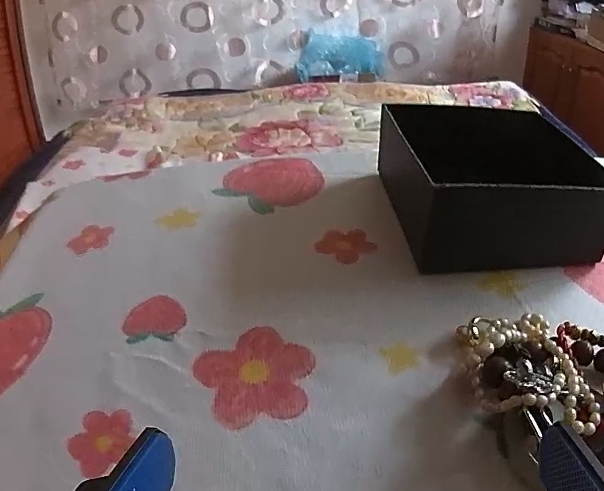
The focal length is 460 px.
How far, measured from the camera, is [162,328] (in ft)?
0.729

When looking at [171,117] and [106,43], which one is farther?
[106,43]

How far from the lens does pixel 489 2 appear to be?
182.6 cm

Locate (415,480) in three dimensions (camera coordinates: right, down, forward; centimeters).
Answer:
(4.1, 8.7, 14.9)

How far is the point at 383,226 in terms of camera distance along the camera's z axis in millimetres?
287

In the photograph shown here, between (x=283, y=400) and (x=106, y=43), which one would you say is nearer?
(x=283, y=400)

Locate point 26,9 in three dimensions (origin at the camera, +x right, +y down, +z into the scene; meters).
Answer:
(-1.311, -1.137, 1.635)

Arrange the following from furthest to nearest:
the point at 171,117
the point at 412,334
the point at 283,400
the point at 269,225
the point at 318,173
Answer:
1. the point at 171,117
2. the point at 318,173
3. the point at 269,225
4. the point at 412,334
5. the point at 283,400

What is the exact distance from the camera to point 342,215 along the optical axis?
0.982ft

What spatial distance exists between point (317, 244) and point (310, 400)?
0.364 ft

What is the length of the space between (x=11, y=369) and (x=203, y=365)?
113 mm

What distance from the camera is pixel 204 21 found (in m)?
1.838

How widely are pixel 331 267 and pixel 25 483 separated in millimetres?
194

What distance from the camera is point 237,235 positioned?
28.6cm

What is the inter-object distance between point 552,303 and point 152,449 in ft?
0.708

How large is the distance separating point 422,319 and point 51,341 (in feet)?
0.652

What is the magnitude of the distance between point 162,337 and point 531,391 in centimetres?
17.1

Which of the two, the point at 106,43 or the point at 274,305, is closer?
the point at 274,305

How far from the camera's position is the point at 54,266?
274 mm

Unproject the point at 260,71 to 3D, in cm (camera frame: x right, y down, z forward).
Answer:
(-20.8, -81.4, 201.3)

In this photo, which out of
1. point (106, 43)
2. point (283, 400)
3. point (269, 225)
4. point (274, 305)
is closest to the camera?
point (283, 400)

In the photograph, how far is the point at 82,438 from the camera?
169 mm

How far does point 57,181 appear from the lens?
2.843 feet
